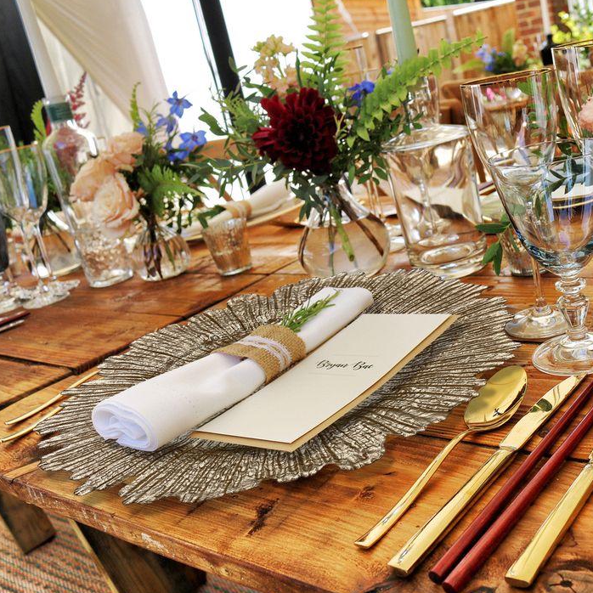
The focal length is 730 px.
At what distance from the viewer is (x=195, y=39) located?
16.0 ft

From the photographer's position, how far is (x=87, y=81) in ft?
14.3

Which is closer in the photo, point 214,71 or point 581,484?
point 581,484

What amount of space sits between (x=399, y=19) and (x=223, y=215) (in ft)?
1.63

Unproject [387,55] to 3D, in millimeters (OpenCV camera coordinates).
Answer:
(931, -2455, 7437)

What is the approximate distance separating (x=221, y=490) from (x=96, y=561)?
66 cm

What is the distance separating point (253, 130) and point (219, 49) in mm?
4185

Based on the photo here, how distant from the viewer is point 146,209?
4.40 feet

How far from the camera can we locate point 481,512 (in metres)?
0.43

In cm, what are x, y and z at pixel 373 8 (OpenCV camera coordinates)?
(96, -358, 909)

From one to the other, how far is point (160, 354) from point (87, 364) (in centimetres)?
23

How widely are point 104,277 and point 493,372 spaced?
1.05m

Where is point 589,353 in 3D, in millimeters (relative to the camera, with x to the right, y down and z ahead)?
(241, 47, 599)

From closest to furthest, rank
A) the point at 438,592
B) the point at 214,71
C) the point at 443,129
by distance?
1. the point at 438,592
2. the point at 443,129
3. the point at 214,71

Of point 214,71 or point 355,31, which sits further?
point 355,31

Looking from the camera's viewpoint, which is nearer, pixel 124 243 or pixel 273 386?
pixel 273 386

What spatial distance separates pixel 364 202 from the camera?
146cm

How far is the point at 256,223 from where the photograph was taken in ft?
5.22

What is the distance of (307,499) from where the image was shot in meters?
0.51

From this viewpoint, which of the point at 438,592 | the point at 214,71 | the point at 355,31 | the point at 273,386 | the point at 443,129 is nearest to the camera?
the point at 438,592

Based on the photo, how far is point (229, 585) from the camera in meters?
1.62

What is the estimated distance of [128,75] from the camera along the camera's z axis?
3.92 meters

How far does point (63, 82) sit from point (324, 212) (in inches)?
153
